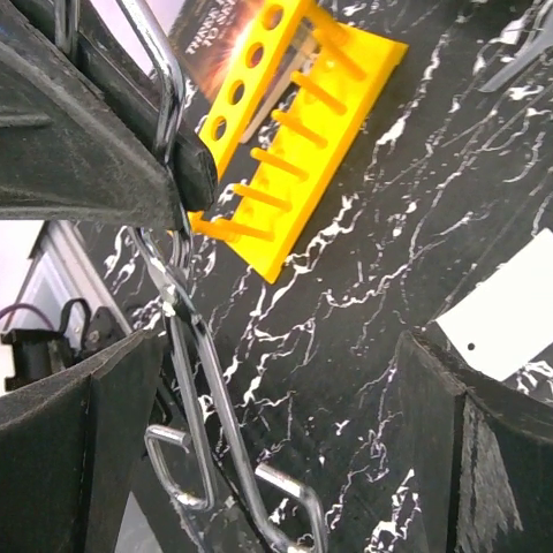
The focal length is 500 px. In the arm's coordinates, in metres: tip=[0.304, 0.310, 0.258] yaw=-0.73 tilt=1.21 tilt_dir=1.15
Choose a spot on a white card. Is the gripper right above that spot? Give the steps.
White card: pixel (543, 293)
Spot straight below the gripper: (511, 367)
Error right in the picture ≈ 0.026 m
Error up in the picture ≈ 0.047 m
Picture right, in the arm's axes = (cos(yaw), sin(yaw)) = (cos(-0.73), sin(-0.73)) = (0.745, -0.667)
Picture up, in the arm's axes = (-sin(yaw), cos(yaw)) = (0.667, 0.745)
Move = error right × picture right + error up × picture up = 0.026 × (0.745, -0.667) + 0.047 × (0.667, 0.745) = (0.051, 0.018) m
Target = tip + move = (0.304, 0.310) + (0.051, 0.018) = (0.355, 0.328) m
Distance to move = √(0.051² + 0.018²) = 0.054 m
Lined up (within 0.02 m)? 0.054 ≥ 0.02, so no
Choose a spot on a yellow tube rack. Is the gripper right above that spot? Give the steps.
Yellow tube rack: pixel (360, 57)
Spot straight below the gripper: (511, 367)
Error right in the picture ≈ -0.091 m
Error up in the picture ≈ 0.265 m
Picture right, in the arm's axes = (cos(yaw), sin(yaw)) = (cos(-0.73), sin(-0.73)) = (0.745, -0.667)
Picture up, in the arm's axes = (-sin(yaw), cos(yaw)) = (0.667, 0.745)
Move = error right × picture right + error up × picture up = -0.091 × (0.745, -0.667) + 0.265 × (0.667, 0.745) = (0.109, 0.258) m
Target = tip + move = (0.304, 0.310) + (0.109, 0.258) = (0.413, 0.568) m
Distance to move = √(0.109² + 0.258²) = 0.280 m
Lined up (within 0.02 m)? 0.280 ≥ 0.02, so no
